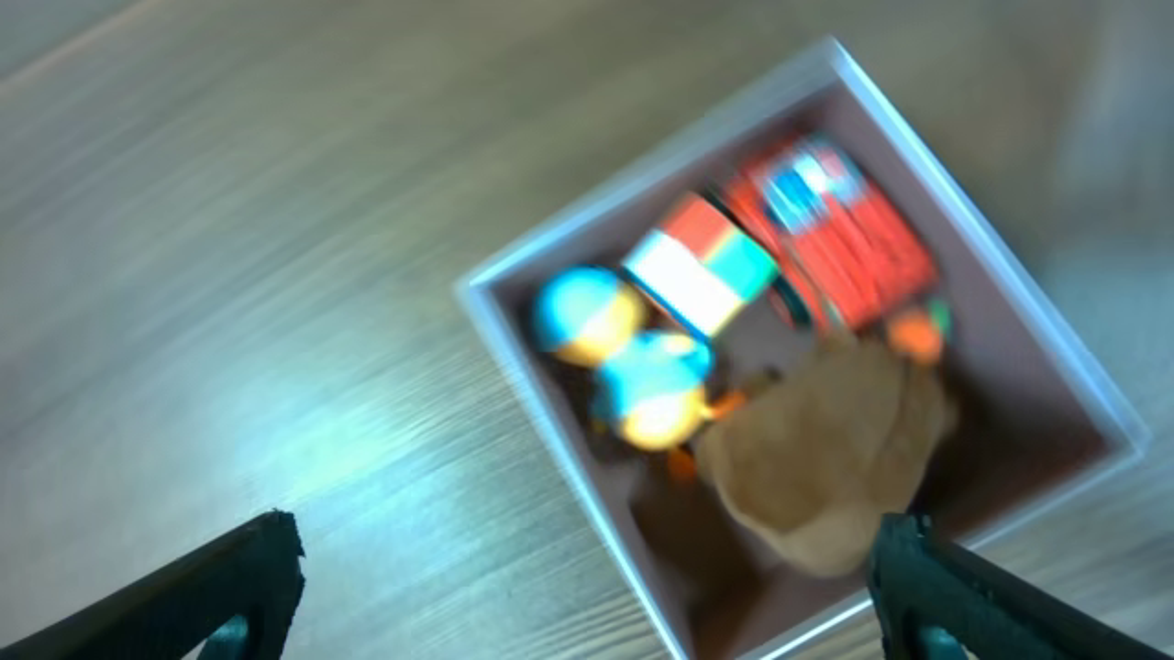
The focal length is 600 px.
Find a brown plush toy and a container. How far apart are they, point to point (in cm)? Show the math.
Brown plush toy: pixel (813, 459), depth ≈ 24.9 cm
Container: pixel (1053, 431), depth ≈ 25.7 cm
Gap across the image ≈ 11.0 cm
Depth gap = 25.7 − 24.9 = 0.8 cm
Distance = √(gap across the image² + depth gap²) = √(11.0² + 0.8²) = 11.0 cm
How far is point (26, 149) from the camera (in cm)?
42.5
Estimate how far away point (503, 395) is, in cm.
34.6
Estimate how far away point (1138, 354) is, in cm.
29.7
